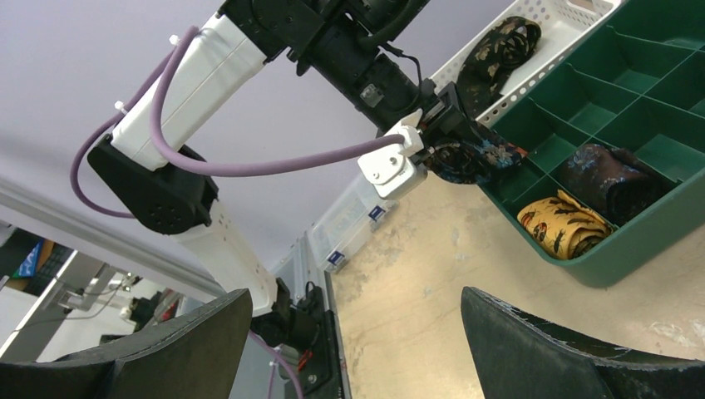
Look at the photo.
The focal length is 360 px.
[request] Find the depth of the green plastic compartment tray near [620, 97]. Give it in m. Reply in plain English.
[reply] Roughly 0.412 metres.
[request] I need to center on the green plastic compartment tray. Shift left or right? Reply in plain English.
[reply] Hmm, right.
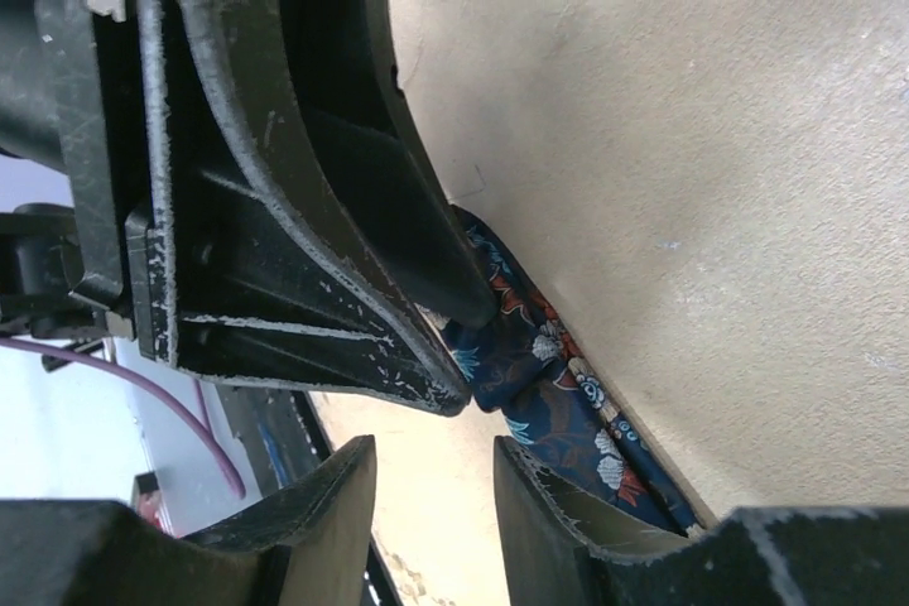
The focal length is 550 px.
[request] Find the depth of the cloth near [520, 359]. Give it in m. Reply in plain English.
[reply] Roughly 0.180 metres.
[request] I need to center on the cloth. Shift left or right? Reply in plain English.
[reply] Hmm, right.
